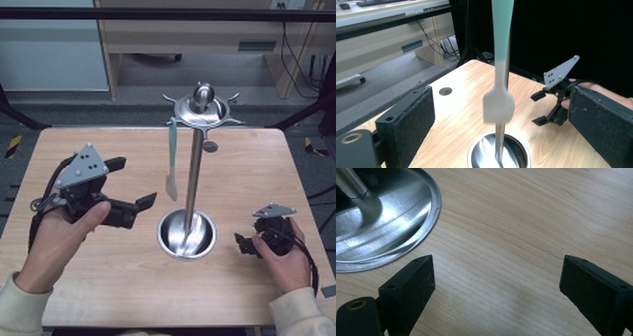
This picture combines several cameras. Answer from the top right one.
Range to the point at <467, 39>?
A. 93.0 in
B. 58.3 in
B
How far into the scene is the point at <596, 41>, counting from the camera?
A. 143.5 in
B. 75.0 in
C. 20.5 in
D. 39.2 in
D
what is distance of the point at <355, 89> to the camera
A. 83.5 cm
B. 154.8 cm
B
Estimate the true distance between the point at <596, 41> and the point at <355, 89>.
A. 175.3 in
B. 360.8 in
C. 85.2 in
C
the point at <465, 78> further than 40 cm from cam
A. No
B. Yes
B
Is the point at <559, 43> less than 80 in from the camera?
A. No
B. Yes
B
